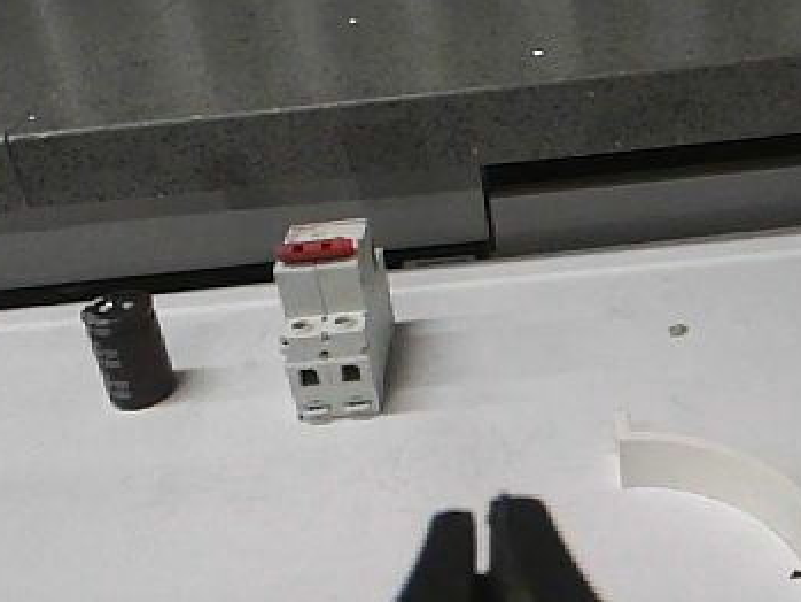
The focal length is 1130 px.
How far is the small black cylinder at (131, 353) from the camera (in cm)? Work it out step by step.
Physical size ≈ 5.1 cm
Endpoints: (112, 295), (148, 404)
Apparent size = √((148 - 112)² + (404 - 295)²) = 115 px
Depth = focal length × physical size / apparent size = 1130 × 5.1 / 115 = 50.1 cm
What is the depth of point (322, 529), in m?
0.417
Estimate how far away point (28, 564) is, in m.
0.419
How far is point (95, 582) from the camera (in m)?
0.406
